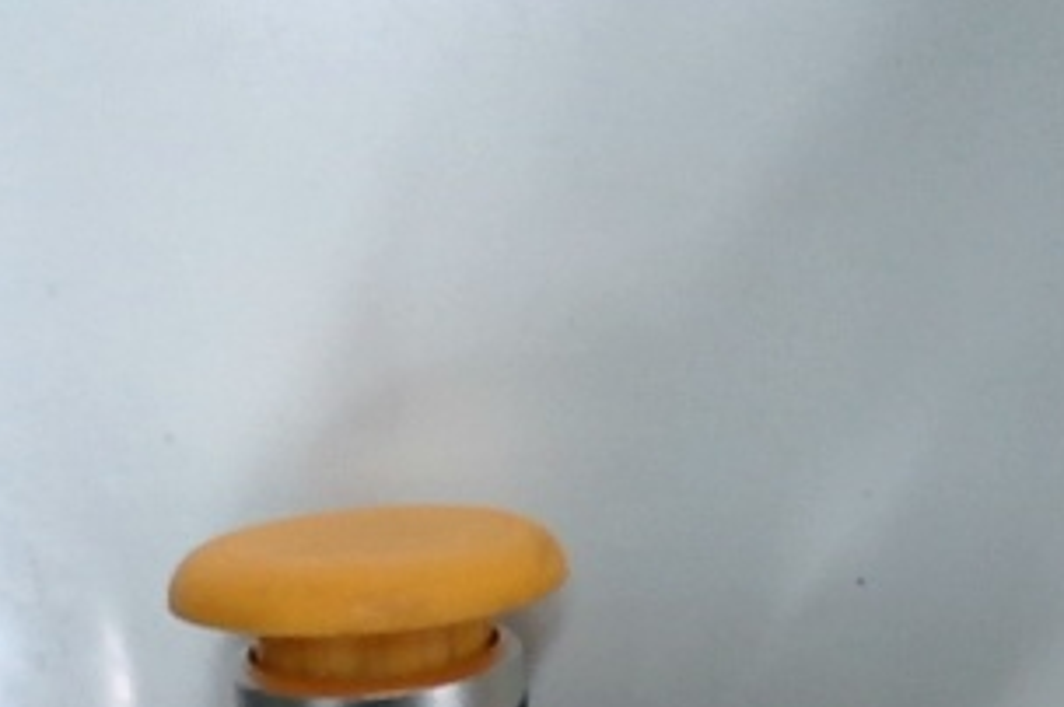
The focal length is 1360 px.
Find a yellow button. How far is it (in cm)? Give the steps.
Location: (355, 600)
Endpoints: (181, 614), (561, 582)
Span in pixels = √((561 − 181)² + (614 − 582)²) = 381 px
True span ≈ 3.8 cm
Depth = focal length × true span / span in pixels = 1360 × 3.8 / 381 = 13.6 cm
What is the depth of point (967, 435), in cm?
17.0
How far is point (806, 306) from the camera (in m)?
0.168
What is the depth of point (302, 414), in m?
0.173
